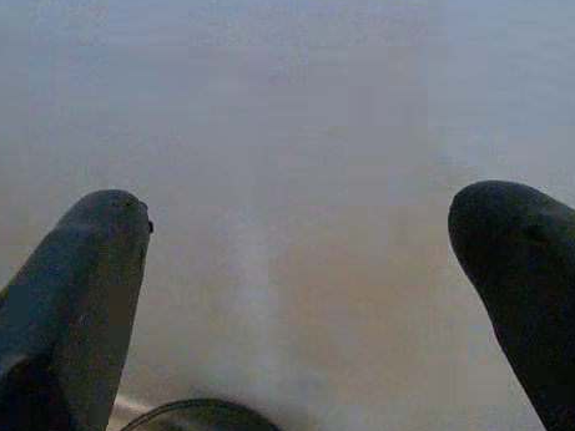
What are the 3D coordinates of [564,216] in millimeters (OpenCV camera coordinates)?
(43, 0, 80)

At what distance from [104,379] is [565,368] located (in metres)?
0.067

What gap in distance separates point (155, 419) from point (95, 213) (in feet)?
1.751

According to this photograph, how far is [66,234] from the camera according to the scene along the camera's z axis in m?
0.075

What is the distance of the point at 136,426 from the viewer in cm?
55.1

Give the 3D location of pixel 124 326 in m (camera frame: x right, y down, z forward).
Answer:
(-0.027, 0.019, 0.085)

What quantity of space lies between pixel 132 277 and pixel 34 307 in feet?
0.096

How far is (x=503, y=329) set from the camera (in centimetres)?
9.3

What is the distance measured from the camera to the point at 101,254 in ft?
0.242

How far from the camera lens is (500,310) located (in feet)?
0.303

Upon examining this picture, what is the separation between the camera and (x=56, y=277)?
66mm

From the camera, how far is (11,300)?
0.063 meters

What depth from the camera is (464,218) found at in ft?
0.330

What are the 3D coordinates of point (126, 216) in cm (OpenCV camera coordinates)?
(-2.9, 0.0, 8.8)

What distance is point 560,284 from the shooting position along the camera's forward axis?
73 millimetres
